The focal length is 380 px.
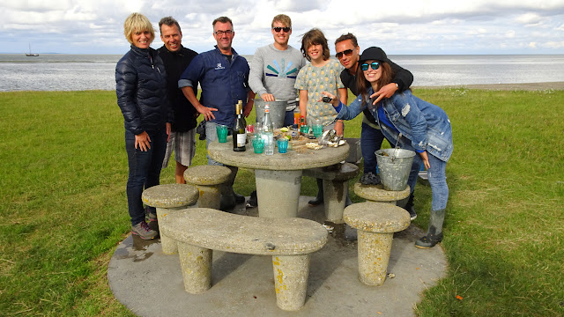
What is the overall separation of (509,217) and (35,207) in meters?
6.90

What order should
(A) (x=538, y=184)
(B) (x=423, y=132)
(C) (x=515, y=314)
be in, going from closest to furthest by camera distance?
(C) (x=515, y=314) → (B) (x=423, y=132) → (A) (x=538, y=184)

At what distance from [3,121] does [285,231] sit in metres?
13.2

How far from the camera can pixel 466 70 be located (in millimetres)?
73688

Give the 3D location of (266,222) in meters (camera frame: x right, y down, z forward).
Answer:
(-0.13, 0.55, 3.30)

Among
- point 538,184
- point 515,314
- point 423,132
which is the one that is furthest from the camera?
point 538,184

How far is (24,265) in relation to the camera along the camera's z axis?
418 cm

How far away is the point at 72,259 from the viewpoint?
4.24 meters

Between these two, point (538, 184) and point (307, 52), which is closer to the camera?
point (307, 52)

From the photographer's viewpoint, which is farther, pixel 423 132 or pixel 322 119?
pixel 322 119

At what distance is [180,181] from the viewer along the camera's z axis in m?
5.91

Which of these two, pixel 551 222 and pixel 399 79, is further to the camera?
pixel 551 222

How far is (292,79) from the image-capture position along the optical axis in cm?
517

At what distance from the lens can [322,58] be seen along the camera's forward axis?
4930mm

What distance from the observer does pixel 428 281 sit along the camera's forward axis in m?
3.73

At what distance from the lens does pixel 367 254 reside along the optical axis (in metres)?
3.57

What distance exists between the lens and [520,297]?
11.5 ft

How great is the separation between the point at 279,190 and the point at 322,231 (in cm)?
107

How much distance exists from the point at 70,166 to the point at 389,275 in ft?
22.5

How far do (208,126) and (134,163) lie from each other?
1140 mm

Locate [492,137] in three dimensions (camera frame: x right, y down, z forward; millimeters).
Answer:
(5400, -532, 9867)

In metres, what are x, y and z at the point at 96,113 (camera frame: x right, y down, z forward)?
(-7.15, -1.75, 14.80)

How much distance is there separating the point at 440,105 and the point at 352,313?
14.6 metres
